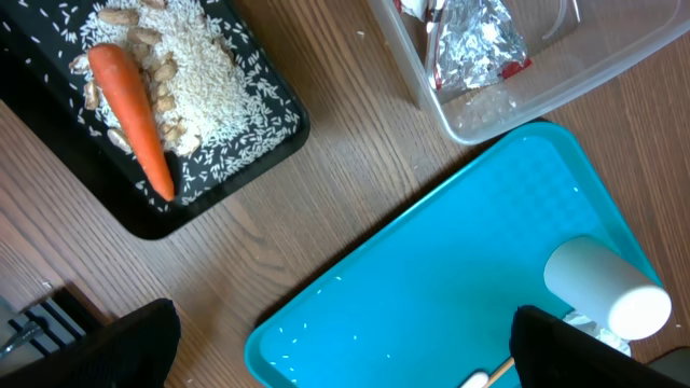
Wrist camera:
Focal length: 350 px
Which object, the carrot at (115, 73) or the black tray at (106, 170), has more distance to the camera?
Comparing the black tray at (106, 170) and the carrot at (115, 73), the more distant object is the black tray.

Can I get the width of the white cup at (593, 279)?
The width of the white cup at (593, 279) is 2.5 inches.

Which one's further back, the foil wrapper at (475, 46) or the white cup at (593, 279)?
Comparing how far the foil wrapper at (475, 46) and the white cup at (593, 279) are from the camera, the farther is the white cup.

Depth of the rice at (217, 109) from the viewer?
The rice at (217, 109) lies at roughly 12.0 inches from the camera.

